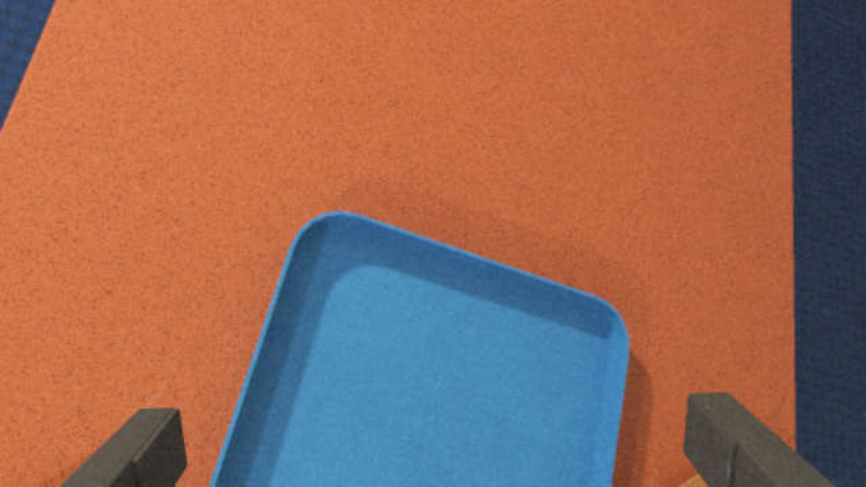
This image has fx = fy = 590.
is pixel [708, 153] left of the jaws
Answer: No
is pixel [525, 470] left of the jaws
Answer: No
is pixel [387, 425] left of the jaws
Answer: Yes
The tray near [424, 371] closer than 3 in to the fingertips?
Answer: No
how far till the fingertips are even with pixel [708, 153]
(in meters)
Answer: Around 0.323 m forward.
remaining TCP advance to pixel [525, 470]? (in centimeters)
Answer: Approx. 17.9 cm.
